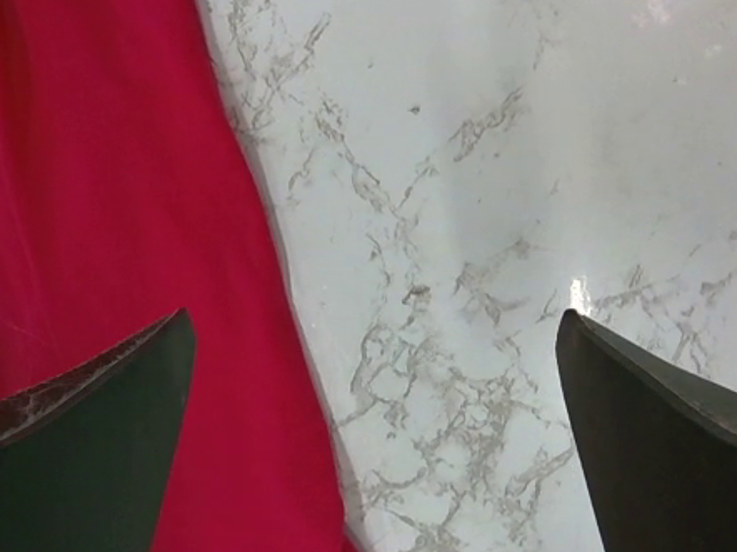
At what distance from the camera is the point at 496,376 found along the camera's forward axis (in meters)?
0.284

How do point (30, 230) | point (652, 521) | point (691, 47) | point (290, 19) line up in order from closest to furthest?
point (652, 521), point (691, 47), point (290, 19), point (30, 230)

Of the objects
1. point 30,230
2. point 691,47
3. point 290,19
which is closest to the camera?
point 691,47

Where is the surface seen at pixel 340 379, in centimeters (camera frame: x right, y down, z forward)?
(-1.2, 4.6, 29.8)

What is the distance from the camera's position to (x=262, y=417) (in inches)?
11.81

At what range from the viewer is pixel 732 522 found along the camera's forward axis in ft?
0.252

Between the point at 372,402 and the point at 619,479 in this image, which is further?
the point at 372,402

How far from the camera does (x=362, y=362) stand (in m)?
0.295

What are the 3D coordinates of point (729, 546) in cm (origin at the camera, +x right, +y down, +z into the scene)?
(4.3, 3.2, 7.8)

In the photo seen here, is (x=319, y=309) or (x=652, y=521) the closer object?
(x=652, y=521)

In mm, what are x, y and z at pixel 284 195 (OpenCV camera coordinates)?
(-38, -37, 297)

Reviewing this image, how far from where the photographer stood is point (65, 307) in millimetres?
313

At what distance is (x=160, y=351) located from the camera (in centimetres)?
13.0

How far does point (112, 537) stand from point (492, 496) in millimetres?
210

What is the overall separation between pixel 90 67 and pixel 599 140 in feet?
0.766

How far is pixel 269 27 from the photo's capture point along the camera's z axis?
293 millimetres

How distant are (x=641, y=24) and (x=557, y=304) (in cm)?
12.2

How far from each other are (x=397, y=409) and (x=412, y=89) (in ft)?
0.465

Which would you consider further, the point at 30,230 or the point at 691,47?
the point at 30,230

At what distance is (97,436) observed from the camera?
0.102m

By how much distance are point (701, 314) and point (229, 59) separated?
0.235 meters

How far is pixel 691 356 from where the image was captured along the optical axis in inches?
10.56

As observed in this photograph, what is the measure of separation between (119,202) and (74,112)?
0.049 metres
